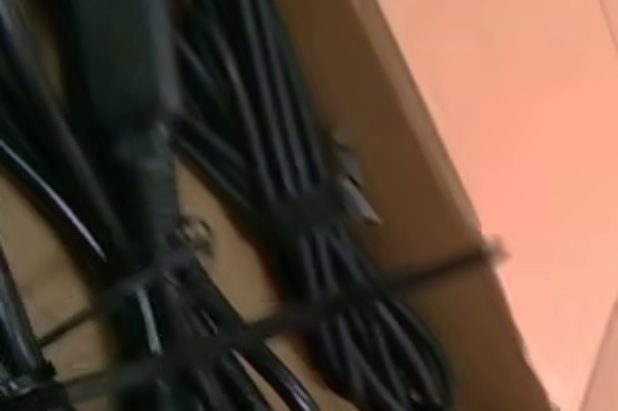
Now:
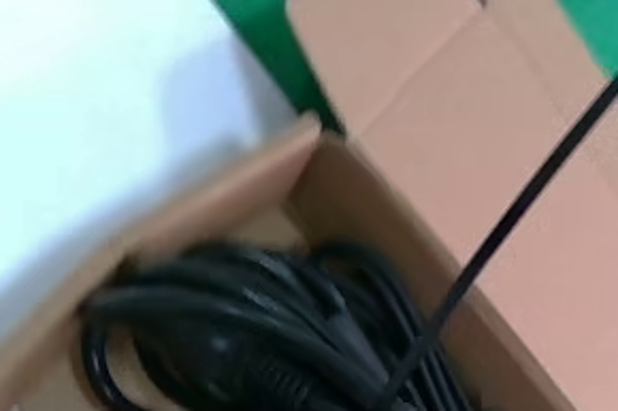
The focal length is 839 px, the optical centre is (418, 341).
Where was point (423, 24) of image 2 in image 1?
out of view
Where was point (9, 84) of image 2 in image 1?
out of view
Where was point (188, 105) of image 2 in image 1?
out of view
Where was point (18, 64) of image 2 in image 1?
out of view
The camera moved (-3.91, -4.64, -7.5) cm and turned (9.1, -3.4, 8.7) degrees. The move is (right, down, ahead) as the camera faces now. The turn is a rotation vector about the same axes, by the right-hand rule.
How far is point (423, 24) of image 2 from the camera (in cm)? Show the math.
In image 1: out of view, so can't triangulate
Estimated depth: about 36.7 cm
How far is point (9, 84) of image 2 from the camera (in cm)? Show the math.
In image 1: out of view, so can't triangulate
Estimated depth: about 26.2 cm
